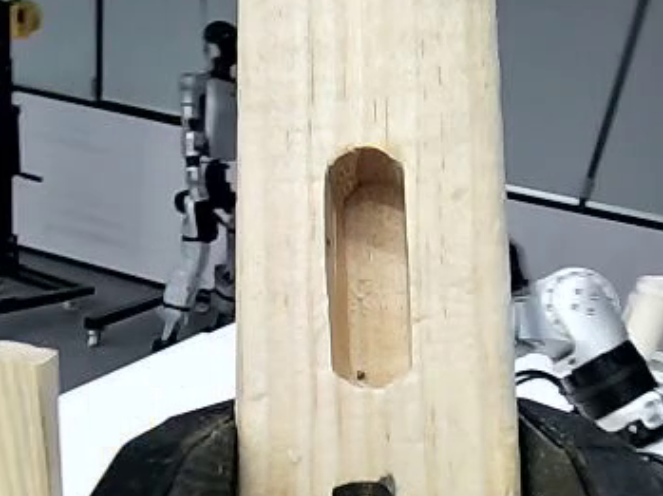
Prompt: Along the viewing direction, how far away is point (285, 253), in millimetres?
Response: 89 millimetres

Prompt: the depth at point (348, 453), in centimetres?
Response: 8 centimetres

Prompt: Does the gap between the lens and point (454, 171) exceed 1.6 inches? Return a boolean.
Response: true

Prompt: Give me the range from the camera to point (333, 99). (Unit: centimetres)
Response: 10 centimetres

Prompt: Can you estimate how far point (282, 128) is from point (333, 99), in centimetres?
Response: 1 centimetre

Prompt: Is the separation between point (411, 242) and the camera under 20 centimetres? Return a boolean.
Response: true

